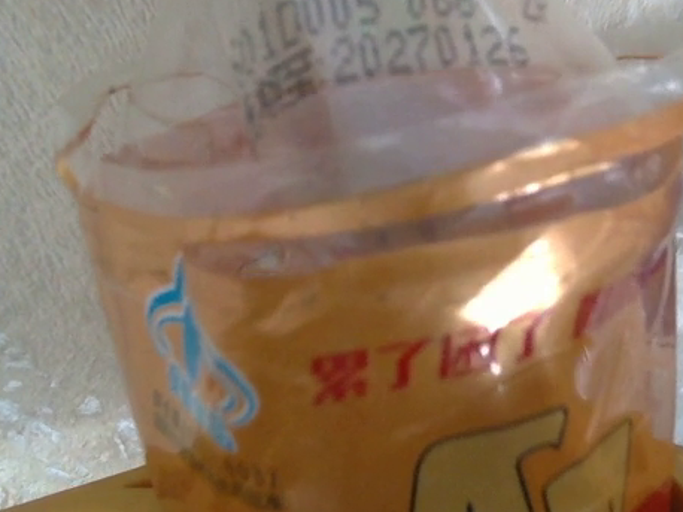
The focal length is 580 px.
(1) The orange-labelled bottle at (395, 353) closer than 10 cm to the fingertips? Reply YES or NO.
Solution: YES.
